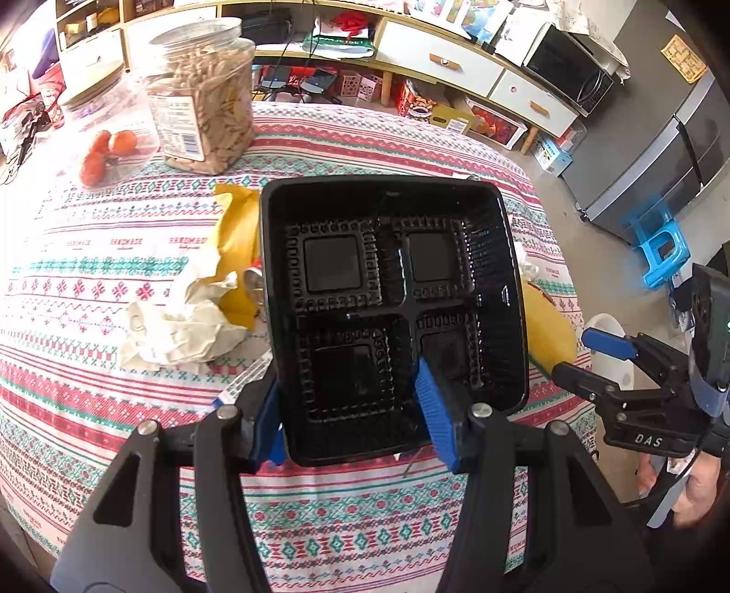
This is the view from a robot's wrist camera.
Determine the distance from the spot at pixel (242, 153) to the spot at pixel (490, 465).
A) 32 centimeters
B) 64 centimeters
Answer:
A)
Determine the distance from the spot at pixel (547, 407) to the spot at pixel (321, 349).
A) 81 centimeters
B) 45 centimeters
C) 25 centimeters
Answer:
C)
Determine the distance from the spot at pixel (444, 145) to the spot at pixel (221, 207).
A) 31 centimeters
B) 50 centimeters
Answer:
A)
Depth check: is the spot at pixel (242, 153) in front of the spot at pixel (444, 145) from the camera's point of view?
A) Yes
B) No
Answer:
A)
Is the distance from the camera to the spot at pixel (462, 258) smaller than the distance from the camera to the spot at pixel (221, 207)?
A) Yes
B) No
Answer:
A)
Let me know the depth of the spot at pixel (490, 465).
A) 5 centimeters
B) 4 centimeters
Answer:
A)
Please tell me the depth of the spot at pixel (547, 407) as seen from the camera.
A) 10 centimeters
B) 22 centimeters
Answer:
B)
